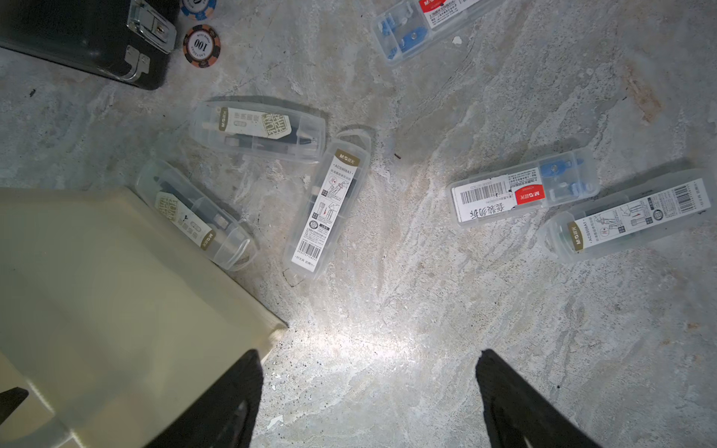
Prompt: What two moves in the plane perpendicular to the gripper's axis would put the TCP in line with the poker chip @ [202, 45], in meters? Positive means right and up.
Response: [-0.17, 0.12]

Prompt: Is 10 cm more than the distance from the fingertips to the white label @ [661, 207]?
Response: Nope

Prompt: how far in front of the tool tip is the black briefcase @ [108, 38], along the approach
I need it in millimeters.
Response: 189

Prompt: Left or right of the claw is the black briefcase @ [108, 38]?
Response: left

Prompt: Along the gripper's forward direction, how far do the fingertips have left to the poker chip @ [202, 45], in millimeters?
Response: 249

